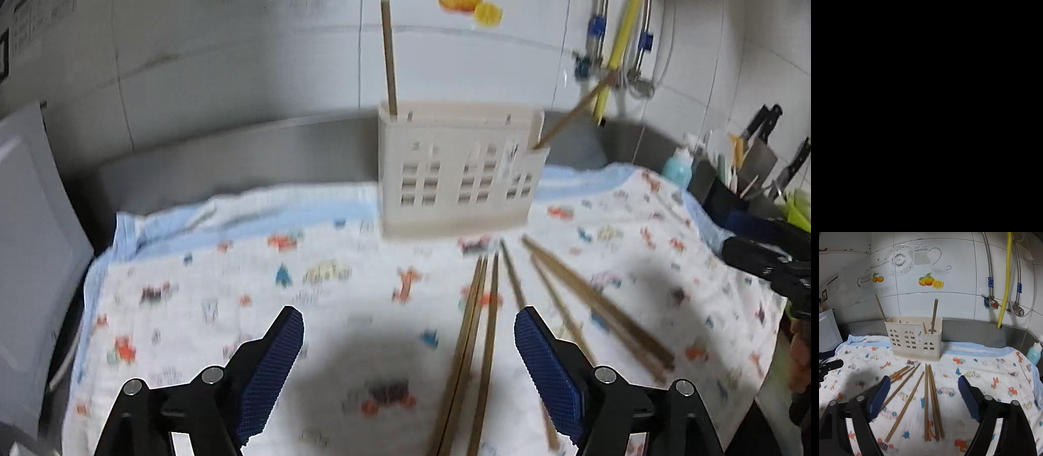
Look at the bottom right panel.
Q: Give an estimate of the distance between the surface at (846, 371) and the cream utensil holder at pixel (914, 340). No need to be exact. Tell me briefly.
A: It's about 0.31 m.
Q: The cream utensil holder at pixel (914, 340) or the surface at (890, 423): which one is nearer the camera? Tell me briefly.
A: The surface at (890, 423), by the look of it.
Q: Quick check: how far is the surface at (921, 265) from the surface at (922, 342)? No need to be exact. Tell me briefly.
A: I get 0.31 m.
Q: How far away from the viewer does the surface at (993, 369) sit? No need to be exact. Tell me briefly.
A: Approximately 0.32 m.
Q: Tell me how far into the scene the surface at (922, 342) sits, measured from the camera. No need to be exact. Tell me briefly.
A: That's 0.34 m.
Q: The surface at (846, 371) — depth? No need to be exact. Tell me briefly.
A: I'd estimate 0.31 m.
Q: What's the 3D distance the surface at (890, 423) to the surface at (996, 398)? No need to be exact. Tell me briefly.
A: 0.29 m or so.
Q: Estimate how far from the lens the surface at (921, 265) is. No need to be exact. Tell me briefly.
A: Looks like 0.34 m.
